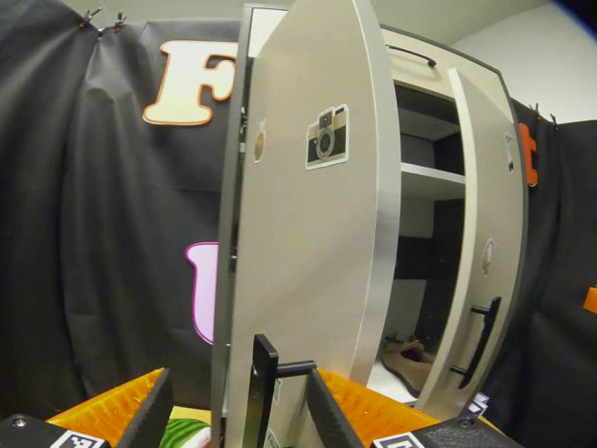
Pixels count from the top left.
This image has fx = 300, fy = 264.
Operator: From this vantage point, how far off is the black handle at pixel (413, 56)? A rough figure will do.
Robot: 40 cm
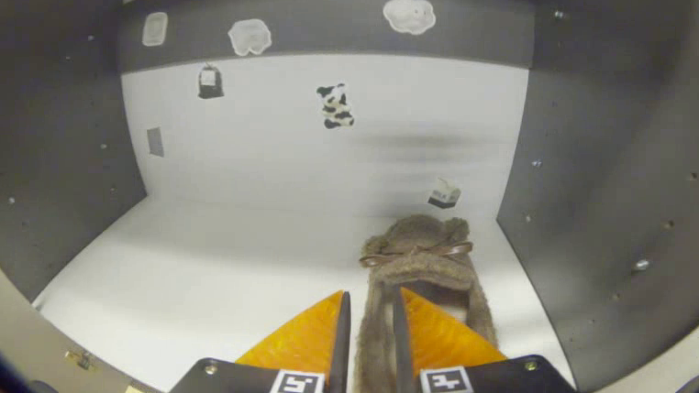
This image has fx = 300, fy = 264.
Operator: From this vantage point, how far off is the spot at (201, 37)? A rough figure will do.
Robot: 25 cm
